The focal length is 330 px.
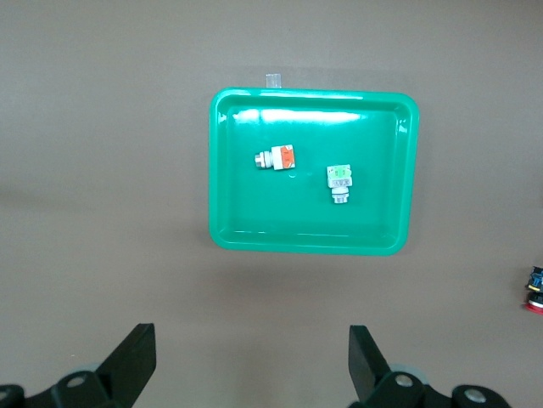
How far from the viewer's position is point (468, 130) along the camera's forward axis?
544mm

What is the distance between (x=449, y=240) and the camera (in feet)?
1.912

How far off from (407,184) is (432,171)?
0.058m

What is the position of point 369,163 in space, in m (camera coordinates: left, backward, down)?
(-0.162, -0.560, -0.075)

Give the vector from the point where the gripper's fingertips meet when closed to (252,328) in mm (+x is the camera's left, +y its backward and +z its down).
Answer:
(31, -465, 169)

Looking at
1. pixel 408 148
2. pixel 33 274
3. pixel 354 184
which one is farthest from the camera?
pixel 33 274

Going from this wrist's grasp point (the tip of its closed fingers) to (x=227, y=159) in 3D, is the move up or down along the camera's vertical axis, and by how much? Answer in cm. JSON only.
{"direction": "up", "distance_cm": 14.5}

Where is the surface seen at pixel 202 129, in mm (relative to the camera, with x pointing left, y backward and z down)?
(122, -557, -132)

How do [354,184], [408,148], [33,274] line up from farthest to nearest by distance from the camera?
1. [33,274]
2. [354,184]
3. [408,148]

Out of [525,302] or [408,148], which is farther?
[525,302]

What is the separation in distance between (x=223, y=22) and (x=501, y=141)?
497mm

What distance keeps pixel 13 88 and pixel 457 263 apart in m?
0.831

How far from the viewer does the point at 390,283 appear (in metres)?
0.602

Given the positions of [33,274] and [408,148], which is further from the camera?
[33,274]

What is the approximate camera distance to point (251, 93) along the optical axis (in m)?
0.521

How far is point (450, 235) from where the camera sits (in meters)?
0.581

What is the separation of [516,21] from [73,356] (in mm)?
987

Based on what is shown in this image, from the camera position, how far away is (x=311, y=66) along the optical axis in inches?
20.93

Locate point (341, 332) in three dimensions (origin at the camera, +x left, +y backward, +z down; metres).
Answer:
(-0.128, -0.625, 0.238)

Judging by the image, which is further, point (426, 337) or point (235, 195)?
point (426, 337)

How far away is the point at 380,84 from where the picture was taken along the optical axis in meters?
0.534

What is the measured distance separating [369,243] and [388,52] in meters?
0.315

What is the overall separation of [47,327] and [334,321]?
0.561 m

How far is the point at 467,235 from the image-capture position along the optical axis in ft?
1.901

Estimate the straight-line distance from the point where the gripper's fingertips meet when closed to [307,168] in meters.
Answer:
0.426

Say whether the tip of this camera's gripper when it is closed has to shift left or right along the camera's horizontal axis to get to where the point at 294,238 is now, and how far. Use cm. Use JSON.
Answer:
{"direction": "right", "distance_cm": 4.7}

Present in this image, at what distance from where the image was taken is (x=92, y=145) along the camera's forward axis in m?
0.568
